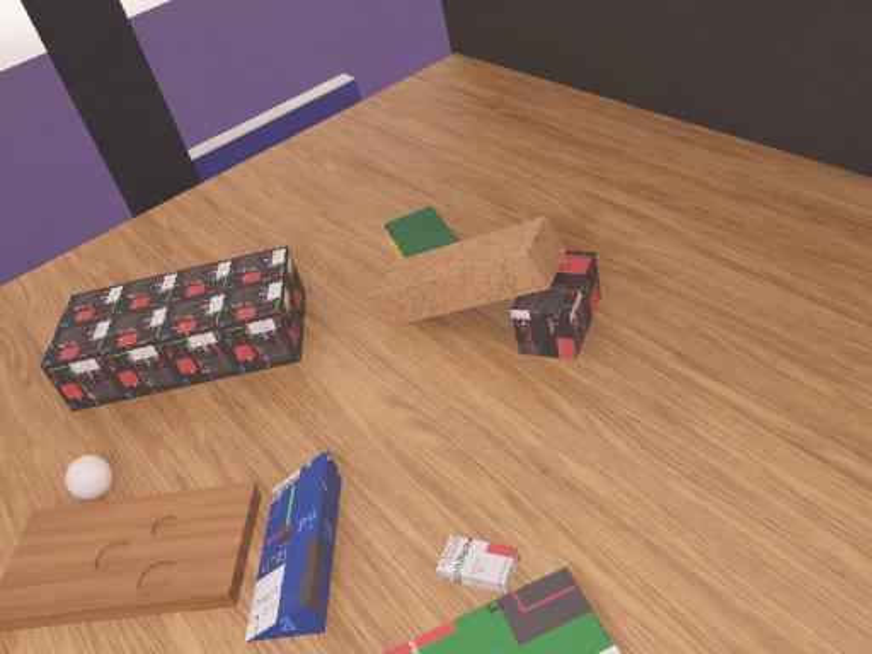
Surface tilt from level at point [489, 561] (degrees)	0
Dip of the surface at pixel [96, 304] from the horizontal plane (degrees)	0
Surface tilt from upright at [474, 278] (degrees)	0
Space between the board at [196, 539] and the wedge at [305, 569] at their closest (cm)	1.0
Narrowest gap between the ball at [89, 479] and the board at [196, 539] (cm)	0.9
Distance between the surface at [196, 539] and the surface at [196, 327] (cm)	22.8
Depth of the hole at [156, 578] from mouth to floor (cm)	0.4
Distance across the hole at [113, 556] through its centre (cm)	3.1
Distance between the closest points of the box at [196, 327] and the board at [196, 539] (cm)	14.7
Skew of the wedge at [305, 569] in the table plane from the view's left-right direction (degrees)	90
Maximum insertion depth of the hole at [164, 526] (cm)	0.5
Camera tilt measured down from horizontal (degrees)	39
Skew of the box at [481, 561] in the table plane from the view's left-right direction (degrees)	21
